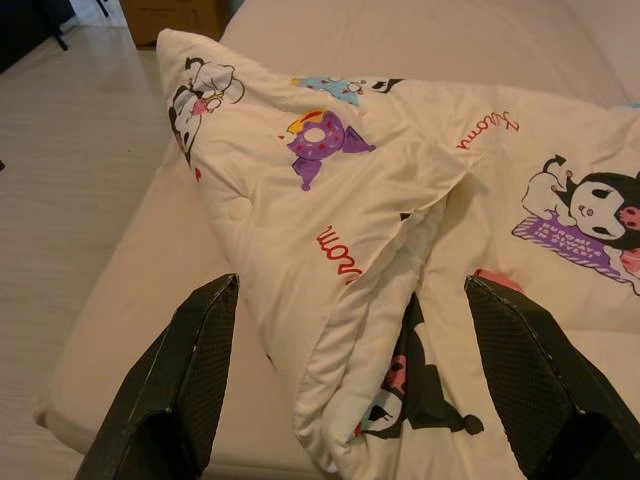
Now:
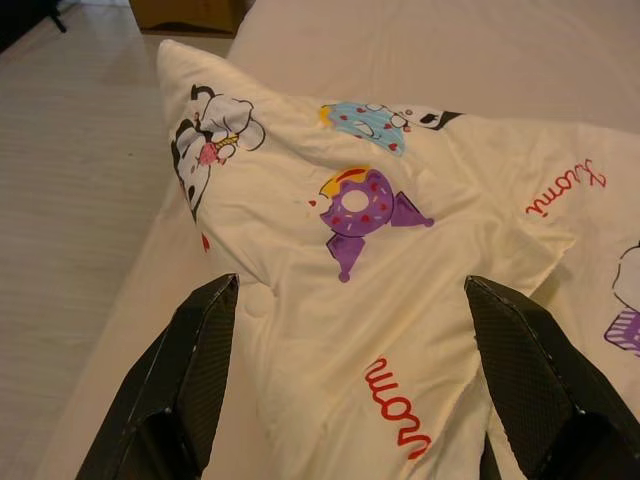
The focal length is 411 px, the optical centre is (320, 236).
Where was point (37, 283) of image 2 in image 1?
[45, 259]
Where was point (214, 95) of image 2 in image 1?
[204, 63]
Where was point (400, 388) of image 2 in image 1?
[341, 240]
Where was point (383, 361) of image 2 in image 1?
[330, 227]
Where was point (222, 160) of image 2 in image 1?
[210, 110]
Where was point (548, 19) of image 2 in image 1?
[486, 17]
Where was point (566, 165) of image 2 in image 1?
[485, 112]
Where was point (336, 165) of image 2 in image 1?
[299, 109]
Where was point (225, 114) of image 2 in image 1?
[212, 76]
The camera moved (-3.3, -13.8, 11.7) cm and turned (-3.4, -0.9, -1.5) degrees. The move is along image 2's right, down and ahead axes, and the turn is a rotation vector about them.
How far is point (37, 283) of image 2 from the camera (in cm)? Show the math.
Same point in image 1: (45, 259)
Lens distortion: small
Without the rotation = (45, 259) rotated by (3.4, 0.9, 1.5) degrees = (54, 227)
Parallax in y = 227 - 283 = -56 px
Pixels from centre = 227 - 236 = -9 px
Depth = (focal length * move down - pixels from centre * move ahead) / parallax = (411 * (-13.8) - (-9) * 11.7) / (-56) = (-5671.8 - (-105.3)) / (-56) = -5566.5 / (-56) = 99.4 cm
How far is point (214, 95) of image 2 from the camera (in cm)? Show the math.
Same point in image 1: (204, 63)
Lens distortion: small
Without the rotation = (204, 63) rotated by (3.4, 0.9, 1.5) degrees = (213, 31)
Parallax in y = 31 - 95 = -64 px
Pixels from centre = 31 - 236 = -205 px
Depth = (focal length * move down - pixels from centre * move ahead) / parallax = (411 * (-13.8) - (-205) * 11.7) / (-64) = (-5671.8 - (-2398.5)) / (-64) = -3273.3 / (-64) = 51.1 cm
